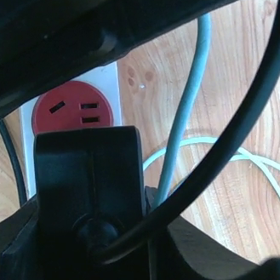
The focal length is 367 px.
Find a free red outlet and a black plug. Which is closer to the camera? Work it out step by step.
Free red outlet: pixel (70, 111), depth ≈ 16.4 cm
Black plug: pixel (91, 192), depth ≈ 10.3 cm
Compare the depths: 10.3 < 16.4
Answer: black plug
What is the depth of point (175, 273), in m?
0.073
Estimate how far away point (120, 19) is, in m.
0.060
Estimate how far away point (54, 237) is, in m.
0.102
